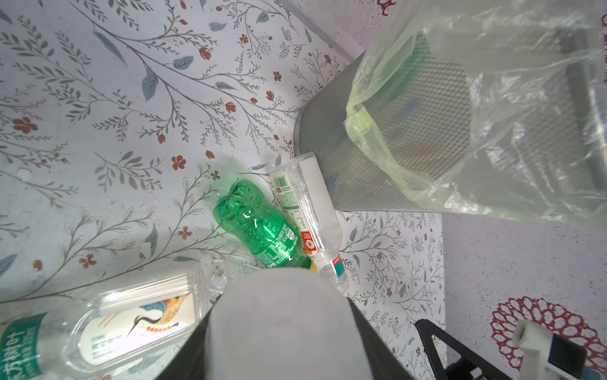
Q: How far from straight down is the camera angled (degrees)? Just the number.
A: 39
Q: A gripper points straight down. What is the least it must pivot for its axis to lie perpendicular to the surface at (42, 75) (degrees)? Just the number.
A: 0
